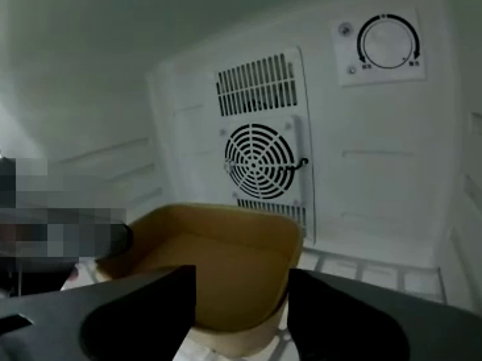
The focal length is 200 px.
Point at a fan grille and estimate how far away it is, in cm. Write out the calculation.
Position in the image: (257, 154)
Opposite edges: (260, 124), (260, 198)
Apparent size = 198 - 124 = 74 px
Physical size ≈ 7.7 cm
Distance from the camera = focal length × physical size / apparent size = 200 × 7.7 / 74 = 20.8 cm
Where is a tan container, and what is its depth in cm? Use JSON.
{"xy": [242, 253], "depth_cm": 15.0}
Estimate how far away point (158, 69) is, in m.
0.244
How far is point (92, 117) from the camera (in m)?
0.213
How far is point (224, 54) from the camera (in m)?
0.186
